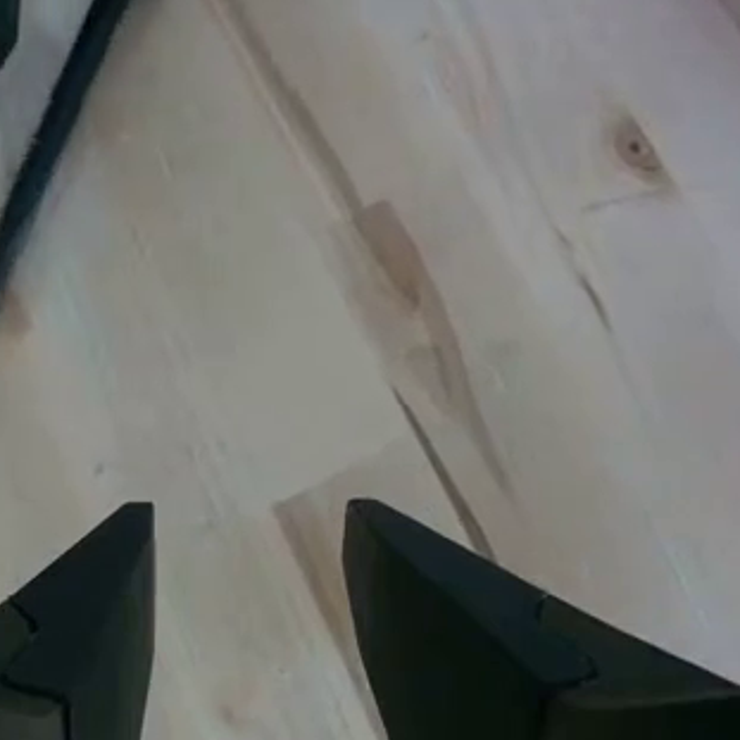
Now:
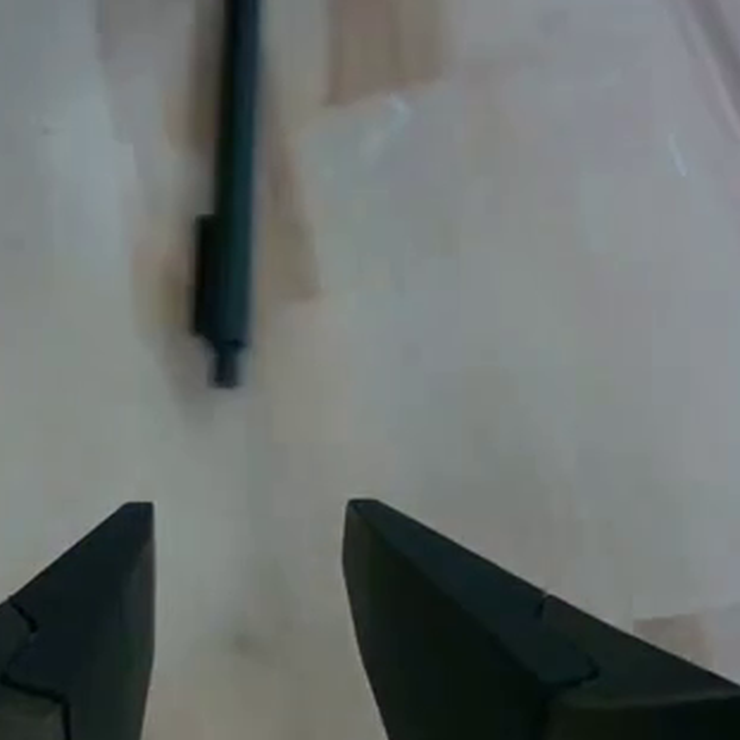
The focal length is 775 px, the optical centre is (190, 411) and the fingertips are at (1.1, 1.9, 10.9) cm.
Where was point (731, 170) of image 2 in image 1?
[285, 161]
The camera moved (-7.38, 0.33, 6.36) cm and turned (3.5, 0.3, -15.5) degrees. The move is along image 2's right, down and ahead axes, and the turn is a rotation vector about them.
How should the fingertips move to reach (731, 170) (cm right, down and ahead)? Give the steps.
In image 1: (285, 161)
Lens distortion: small
Without the rotation = (285, 161) rotated by (-3.5, -0.3, 15.5) degrees = (335, 245)
Parallax in x = 335 - 731 = -396 px
Pixels from centre = 335 - 190 = 145 px
Depth = (focal length * move right - pixels from centre * move ahead) / parallax = (775 * (-7.38) - 145 * 6.36) / (-396) = (-5719.5 - 922.2) / (-396) = -6641.7 / (-396) = 16.8 cm
Right of the camera ~ 11.9 cm
Down from the camera ~ -5.3 cm
From the fingertips = (right, down, depth) - fingertips = (11.9, -5.3, 16.8) - (1.1, 1.9, 10.9) = (10.8, -7.2, 5.9) cm
Between the fingers? no
